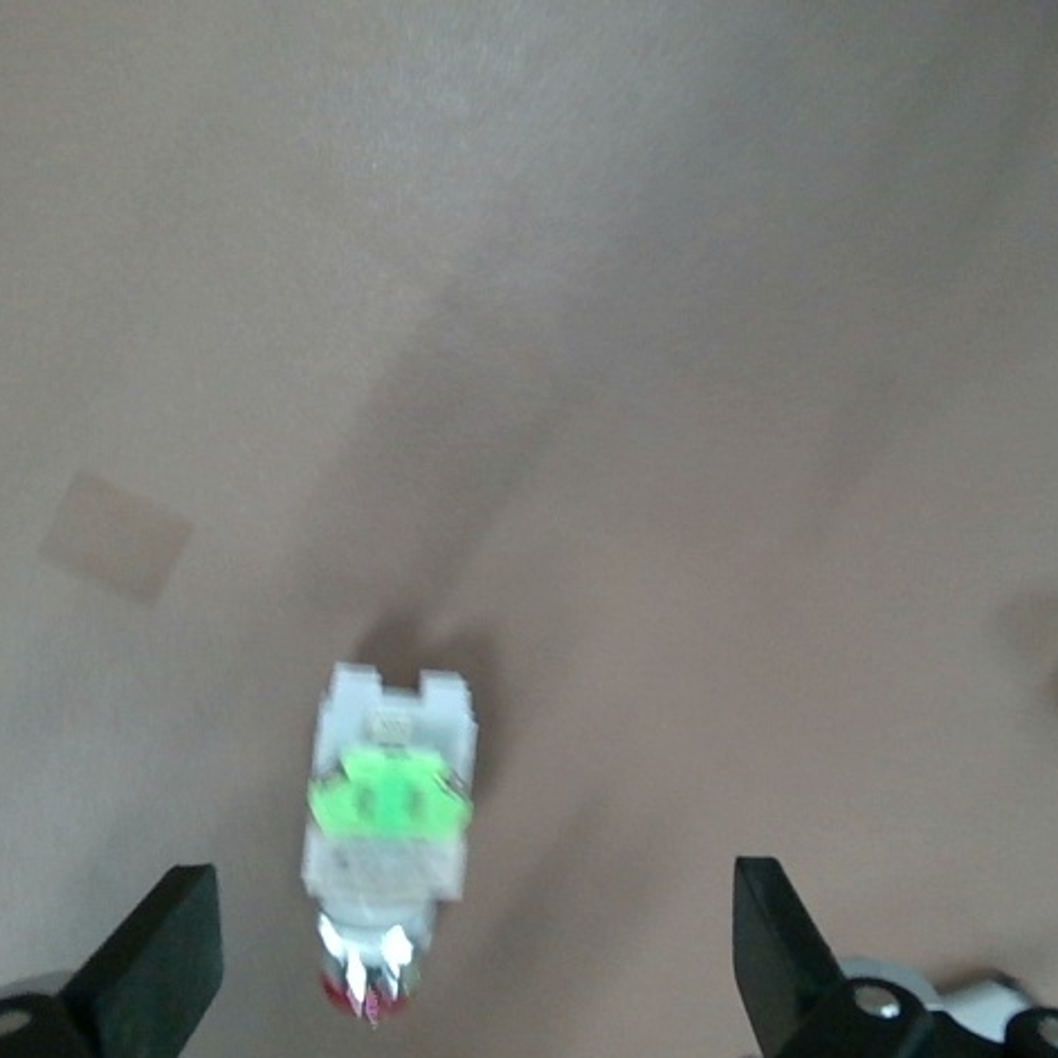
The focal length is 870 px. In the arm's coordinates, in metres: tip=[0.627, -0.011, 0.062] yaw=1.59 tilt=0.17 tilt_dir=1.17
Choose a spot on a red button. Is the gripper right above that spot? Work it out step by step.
Red button: at (374, 1002)
Going straight down, the gripper lands at: (464, 780)
Offset right in the picture: about -0.024 m
Offset up in the picture: about -0.053 m
Picture right, in the arm's axes = (cos(yaw), sin(yaw)) = (cos(1.59), sin(1.59)) = (-0.019, 1.000)
Picture up, in the arm's axes = (-sin(yaw), cos(yaw)) = (-1.000, -0.019)
Move = offset right * picture right + offset up * picture up = -0.024 * (-0.019, 1.000) + (-0.053) * (-1.000, -0.019) = (0.053, -0.023) m
Target = tip + move = (0.627, -0.011) + (0.053, -0.023) = (0.680, -0.034) m
Distance to move = sqrt(0.053^2 + (-0.023)^2) = 0.058 m
Lined up (within 0.02 m)? 0.058 >= 0.02, so no
